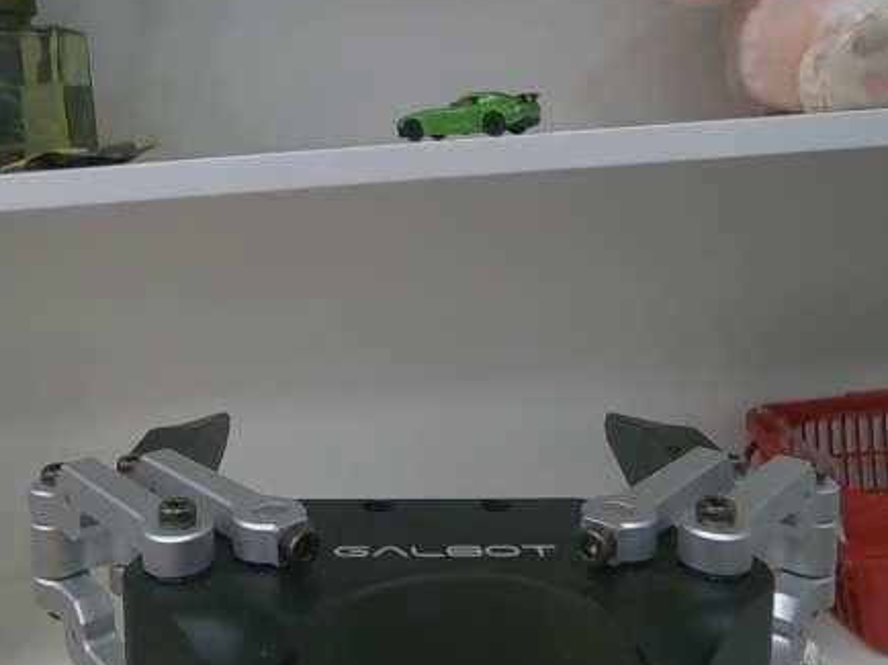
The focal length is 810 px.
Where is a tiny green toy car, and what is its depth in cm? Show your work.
Location: (490, 115)
Endpoints: (399, 121), (542, 110)
Span in pixels = √((542 − 399)² + (121 − 110)²) = 143 px
Real span ≈ 8.0 cm
Depth = focal length × real span / span in pixels = 810 × 8.0 / 143 = 45.3 cm
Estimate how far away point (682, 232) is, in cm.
63.5
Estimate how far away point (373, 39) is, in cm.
62.1
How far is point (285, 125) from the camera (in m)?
0.630
